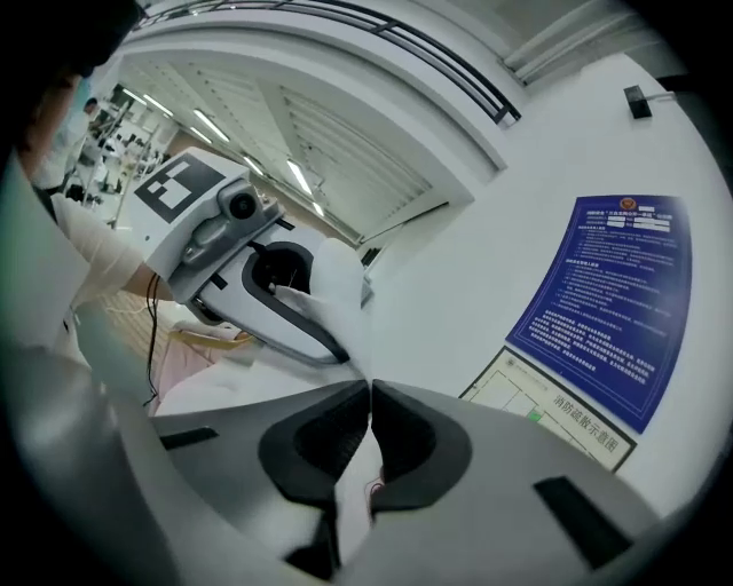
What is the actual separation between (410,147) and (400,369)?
1.127m

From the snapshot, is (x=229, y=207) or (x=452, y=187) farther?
(x=452, y=187)

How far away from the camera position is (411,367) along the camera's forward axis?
1.692ft

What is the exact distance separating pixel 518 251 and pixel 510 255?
27 mm

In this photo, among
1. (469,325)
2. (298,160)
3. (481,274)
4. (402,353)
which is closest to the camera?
(469,325)

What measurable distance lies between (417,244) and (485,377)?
108.6cm

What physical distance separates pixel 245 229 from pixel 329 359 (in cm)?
10.9

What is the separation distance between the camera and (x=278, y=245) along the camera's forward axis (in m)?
0.115

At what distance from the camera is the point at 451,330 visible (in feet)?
1.553

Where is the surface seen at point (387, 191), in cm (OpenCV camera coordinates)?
(22.3, -135.7, 204.0)

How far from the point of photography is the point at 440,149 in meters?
0.745

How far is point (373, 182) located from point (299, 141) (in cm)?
138.6

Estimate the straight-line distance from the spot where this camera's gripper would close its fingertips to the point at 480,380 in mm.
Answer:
336

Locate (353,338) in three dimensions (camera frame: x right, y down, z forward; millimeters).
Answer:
(-10, 25, 102)

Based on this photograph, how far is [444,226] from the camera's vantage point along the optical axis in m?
0.993

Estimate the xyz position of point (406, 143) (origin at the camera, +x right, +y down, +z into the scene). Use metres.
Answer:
(0.201, -0.865, 0.784)

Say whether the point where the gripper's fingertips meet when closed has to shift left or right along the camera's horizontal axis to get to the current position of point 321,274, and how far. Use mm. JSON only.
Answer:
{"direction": "left", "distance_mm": 26}

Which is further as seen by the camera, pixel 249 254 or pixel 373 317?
pixel 373 317

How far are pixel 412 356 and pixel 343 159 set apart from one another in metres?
2.476

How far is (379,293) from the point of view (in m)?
1.293

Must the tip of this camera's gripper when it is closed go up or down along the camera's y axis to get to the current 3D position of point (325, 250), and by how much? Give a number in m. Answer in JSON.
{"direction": "up", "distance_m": 0.086}

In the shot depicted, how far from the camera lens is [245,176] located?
0.094 metres

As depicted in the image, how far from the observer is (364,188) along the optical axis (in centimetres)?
235.5

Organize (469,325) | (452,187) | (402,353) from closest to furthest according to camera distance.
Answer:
(469,325)
(402,353)
(452,187)

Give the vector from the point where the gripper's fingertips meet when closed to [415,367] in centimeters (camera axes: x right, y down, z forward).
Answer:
(14.4, 16.8, 39.7)

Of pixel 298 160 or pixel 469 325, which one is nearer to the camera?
pixel 469 325

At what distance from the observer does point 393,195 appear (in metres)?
2.027
